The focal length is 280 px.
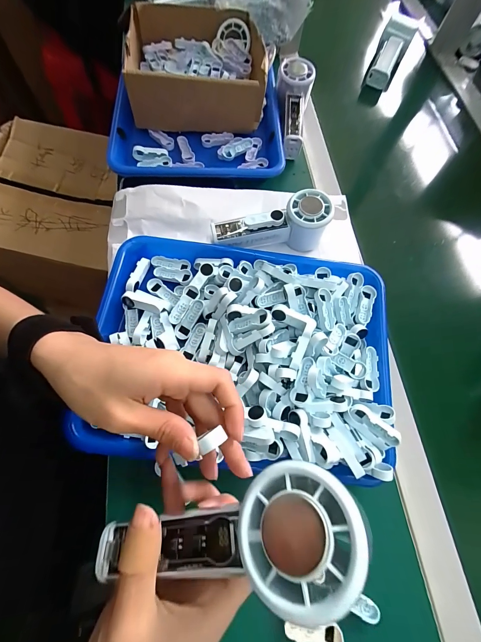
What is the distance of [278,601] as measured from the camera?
0.369 feet

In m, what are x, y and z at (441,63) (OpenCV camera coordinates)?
(0.442, -0.566, 0.610)

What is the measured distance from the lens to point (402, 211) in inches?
31.89

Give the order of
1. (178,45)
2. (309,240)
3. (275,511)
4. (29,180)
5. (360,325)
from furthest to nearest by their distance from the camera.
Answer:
(29,180)
(178,45)
(309,240)
(360,325)
(275,511)

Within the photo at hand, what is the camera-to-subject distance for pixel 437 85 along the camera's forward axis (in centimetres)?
64.4

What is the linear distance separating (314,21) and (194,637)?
0.797 m

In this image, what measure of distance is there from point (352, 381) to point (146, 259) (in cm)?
28.5

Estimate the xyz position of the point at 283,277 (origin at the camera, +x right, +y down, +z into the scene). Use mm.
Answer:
(50, -50, 321)

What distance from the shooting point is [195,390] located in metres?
0.178

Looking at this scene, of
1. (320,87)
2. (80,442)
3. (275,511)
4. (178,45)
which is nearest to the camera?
(275,511)

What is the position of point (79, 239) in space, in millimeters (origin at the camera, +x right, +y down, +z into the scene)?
(-348, -176, 599)

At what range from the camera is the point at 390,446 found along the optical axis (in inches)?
10.62

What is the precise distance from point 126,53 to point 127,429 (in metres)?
0.513

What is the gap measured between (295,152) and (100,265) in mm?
425

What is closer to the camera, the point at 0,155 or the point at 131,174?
the point at 131,174

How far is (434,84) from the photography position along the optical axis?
0.643m

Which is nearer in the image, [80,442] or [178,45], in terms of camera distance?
[80,442]

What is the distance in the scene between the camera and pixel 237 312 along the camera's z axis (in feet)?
0.998

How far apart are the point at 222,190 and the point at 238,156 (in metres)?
0.087

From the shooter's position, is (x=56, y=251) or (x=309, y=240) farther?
(x=56, y=251)

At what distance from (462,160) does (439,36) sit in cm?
25.8

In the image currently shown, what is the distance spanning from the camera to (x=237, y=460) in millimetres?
180

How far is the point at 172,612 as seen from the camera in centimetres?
14.6
